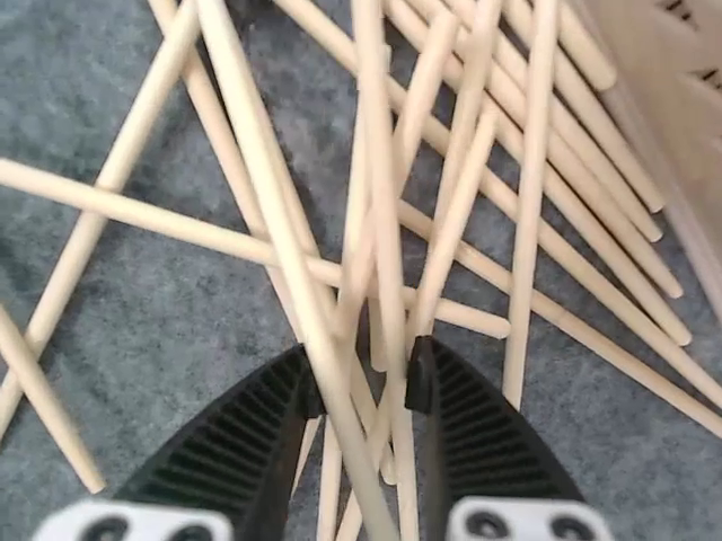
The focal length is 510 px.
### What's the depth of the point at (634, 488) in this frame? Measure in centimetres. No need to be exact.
17 cm.

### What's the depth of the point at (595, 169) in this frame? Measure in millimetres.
137 mm.

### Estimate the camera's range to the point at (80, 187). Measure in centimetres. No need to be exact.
12 cm.

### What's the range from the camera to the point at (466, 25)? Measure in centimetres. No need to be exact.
13 cm.

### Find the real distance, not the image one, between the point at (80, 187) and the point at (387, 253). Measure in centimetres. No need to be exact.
7 cm.

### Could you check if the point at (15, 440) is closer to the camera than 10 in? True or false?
True.

